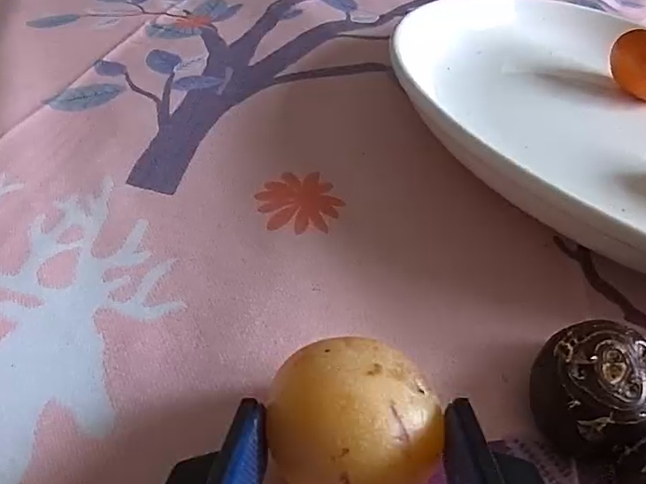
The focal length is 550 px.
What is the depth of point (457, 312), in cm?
17.1
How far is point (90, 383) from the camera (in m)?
0.14
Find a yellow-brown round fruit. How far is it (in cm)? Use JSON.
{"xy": [356, 424], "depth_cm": 10.8}
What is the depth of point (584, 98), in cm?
27.1
